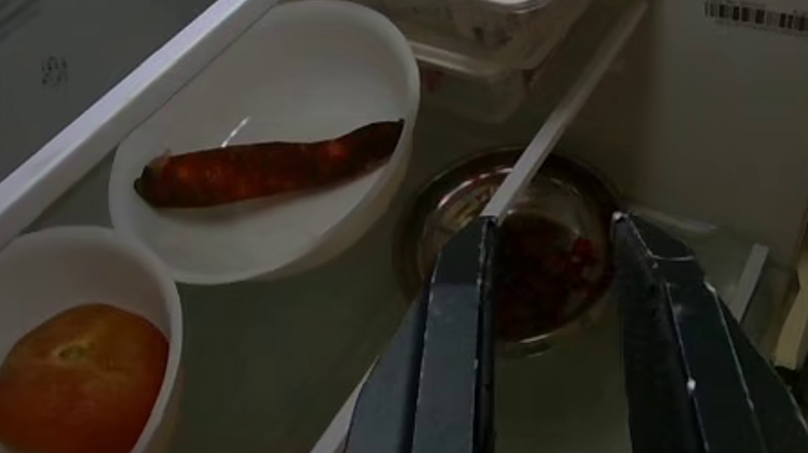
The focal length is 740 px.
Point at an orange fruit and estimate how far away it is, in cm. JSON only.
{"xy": [73, 395], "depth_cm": 26.7}
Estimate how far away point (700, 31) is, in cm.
47.6
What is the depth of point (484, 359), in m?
0.076
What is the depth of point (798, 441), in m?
0.069
